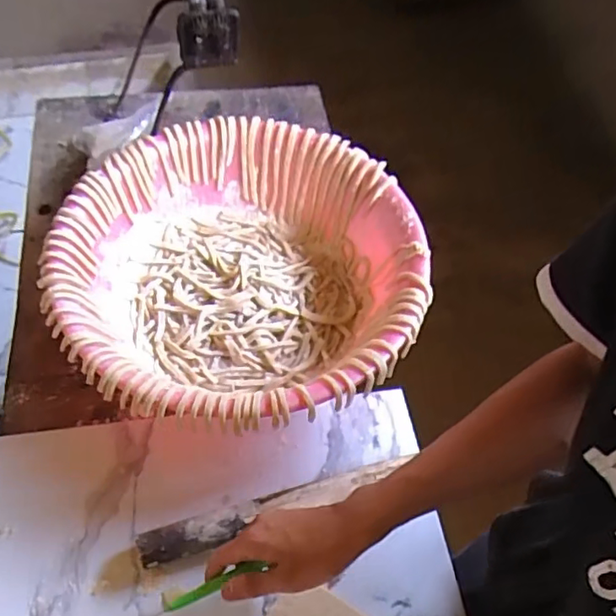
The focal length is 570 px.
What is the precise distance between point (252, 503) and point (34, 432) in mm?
267

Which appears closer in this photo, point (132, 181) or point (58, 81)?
point (132, 181)

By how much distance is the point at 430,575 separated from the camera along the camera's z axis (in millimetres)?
559

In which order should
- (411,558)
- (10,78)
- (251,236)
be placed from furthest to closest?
(10,78)
(251,236)
(411,558)

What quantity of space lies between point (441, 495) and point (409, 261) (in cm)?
28.4

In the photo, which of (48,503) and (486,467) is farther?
(48,503)

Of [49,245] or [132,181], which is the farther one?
[132,181]

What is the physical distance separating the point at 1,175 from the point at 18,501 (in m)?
1.805

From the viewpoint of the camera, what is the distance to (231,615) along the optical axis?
1.721ft

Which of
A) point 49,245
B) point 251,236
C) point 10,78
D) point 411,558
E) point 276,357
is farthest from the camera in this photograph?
point 10,78

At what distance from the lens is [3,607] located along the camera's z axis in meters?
0.504

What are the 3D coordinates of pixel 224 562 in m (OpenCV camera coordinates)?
(-0.074, 0.224, 0.482)

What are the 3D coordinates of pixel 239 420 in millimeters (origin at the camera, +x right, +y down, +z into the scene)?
(-65, 107, 533)

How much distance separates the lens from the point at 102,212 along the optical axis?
69.5 cm

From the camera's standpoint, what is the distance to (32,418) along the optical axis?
2.070ft

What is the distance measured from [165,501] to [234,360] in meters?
0.184

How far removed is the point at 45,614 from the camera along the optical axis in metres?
0.504

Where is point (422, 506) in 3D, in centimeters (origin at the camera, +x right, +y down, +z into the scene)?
(9.2, 16.1, 46.0)

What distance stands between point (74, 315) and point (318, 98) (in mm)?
610

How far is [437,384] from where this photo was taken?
2156mm

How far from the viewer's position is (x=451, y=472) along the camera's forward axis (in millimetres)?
455

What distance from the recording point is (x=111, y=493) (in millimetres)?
574

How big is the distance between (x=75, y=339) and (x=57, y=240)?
136 mm
